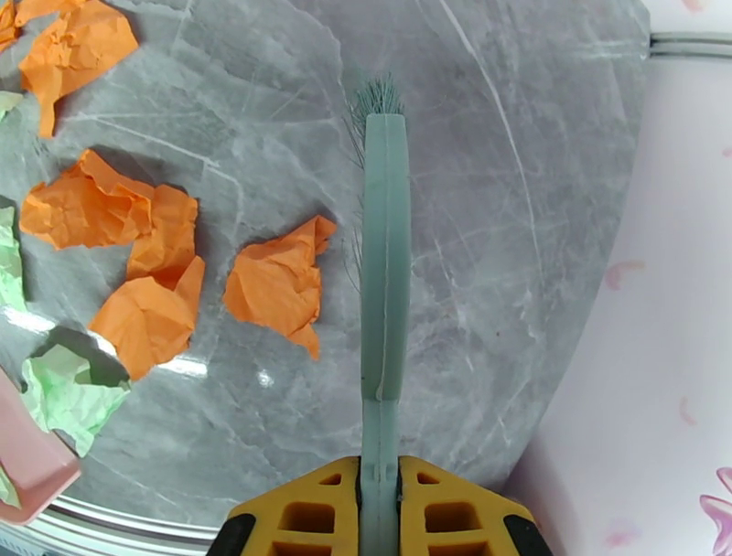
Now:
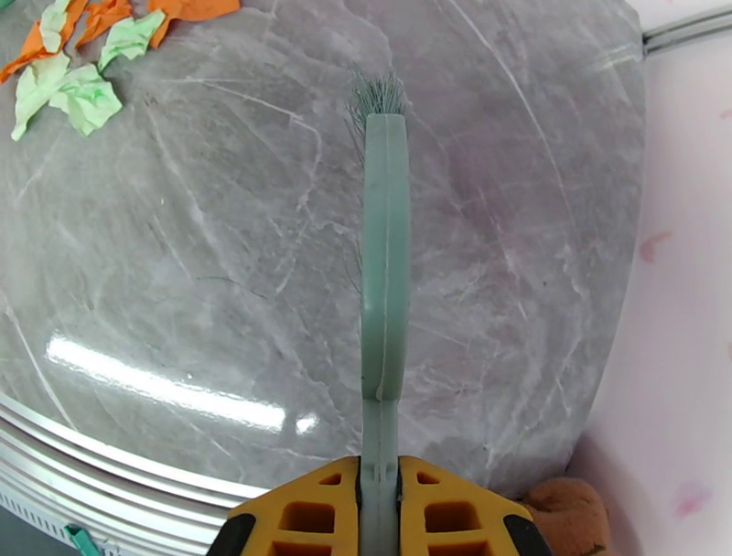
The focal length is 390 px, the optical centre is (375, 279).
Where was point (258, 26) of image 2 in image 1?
[167, 30]
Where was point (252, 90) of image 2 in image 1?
[157, 127]
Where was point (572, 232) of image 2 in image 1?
[536, 277]
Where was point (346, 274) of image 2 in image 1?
[275, 348]
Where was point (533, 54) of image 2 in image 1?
[526, 63]
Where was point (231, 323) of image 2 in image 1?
[158, 399]
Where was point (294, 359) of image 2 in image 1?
[226, 429]
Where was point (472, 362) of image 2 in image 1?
[411, 416]
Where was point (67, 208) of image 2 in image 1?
out of view
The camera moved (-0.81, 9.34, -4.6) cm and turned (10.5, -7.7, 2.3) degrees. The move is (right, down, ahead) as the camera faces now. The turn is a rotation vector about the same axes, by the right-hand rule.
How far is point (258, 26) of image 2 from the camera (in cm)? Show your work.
Match in image 1: (167, 30)
Lens distortion: too large to triangulate
Depth: about 24.0 cm
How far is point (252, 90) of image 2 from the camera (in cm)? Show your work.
Match in image 1: (157, 127)
Lens distortion: too large to triangulate
Depth: about 24.6 cm
